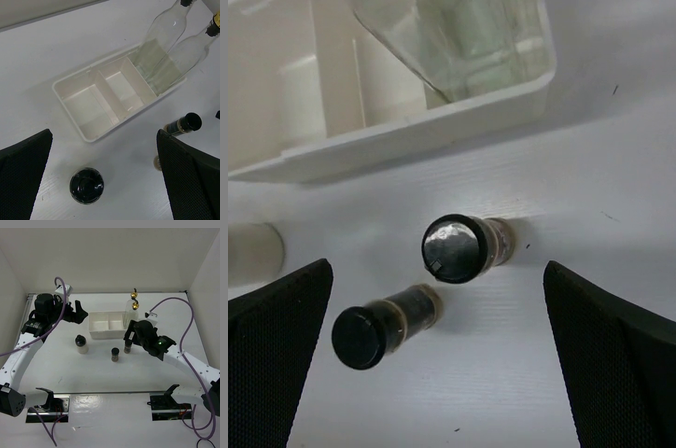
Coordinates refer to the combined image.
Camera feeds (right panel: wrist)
How far apart sideways are the gripper tips and the tray @ <414, 134>, and in what direction?
[1] right by 2 centimeters
[2] left by 2 centimeters
[2] left by 2 centimeters
How far should the end effector advance along its axis to be level with the tray @ <414, 134>?
[1] 14 centimeters
[2] 7 centimeters
[1] 14 centimeters
